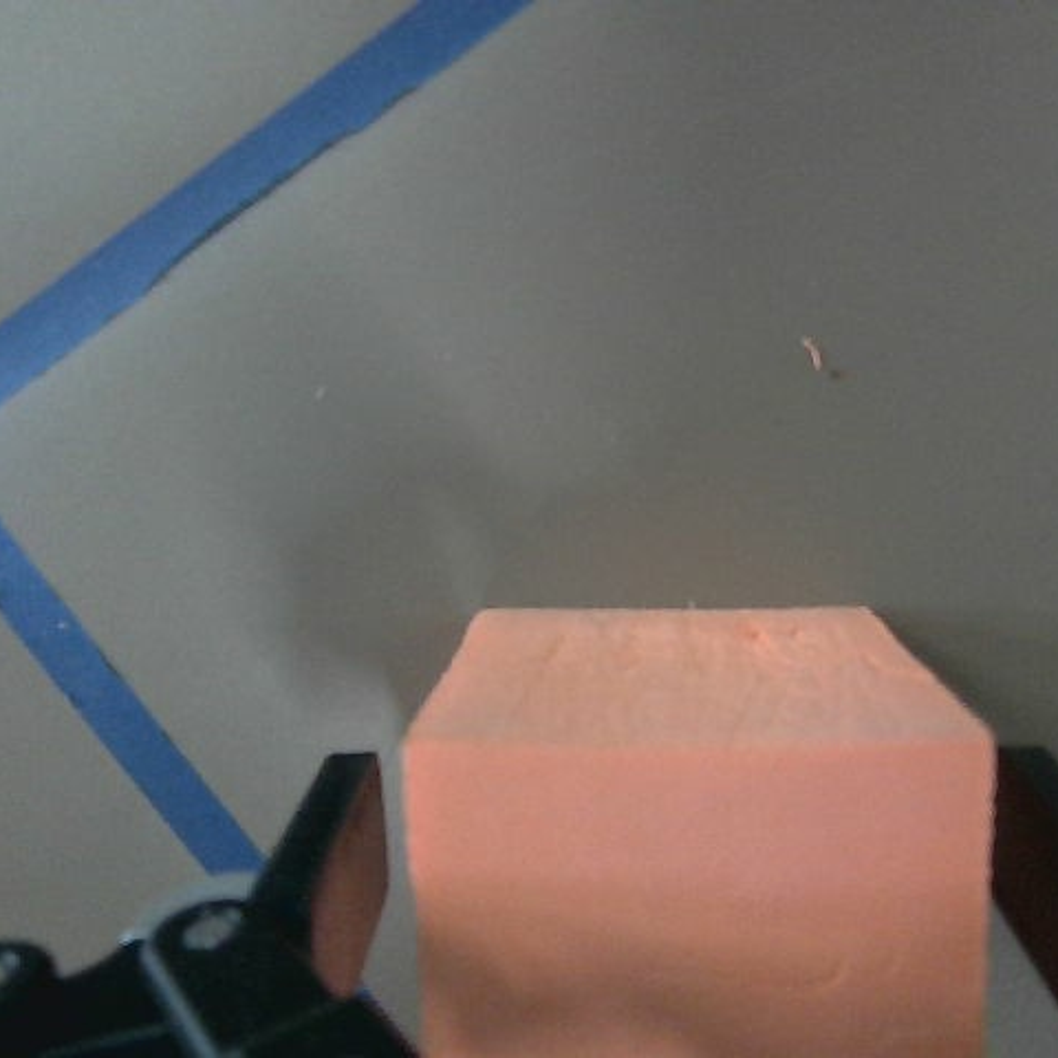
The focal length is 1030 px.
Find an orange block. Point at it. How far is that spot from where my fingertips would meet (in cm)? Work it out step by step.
Where the fingertips would meet: at (685, 775), depth: about 15.9 cm
Orange block: at (697, 827), depth: about 10.7 cm
Forward = object depth - fingertip depth = 10.7 - 15.9 = -5.2 cm
Right of the fingertips: about -0.2 cm
Down from the fingertips: about -0.7 cm
Straight-line distance = sqrt(forward^2 + right^2 + down^2) = sqrt((-5.2)^2 + (-0.2)^2 + (-0.7)^2) = 5.3 cm
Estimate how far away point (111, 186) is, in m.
0.16
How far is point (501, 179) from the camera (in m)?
0.16
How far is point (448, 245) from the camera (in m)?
0.16
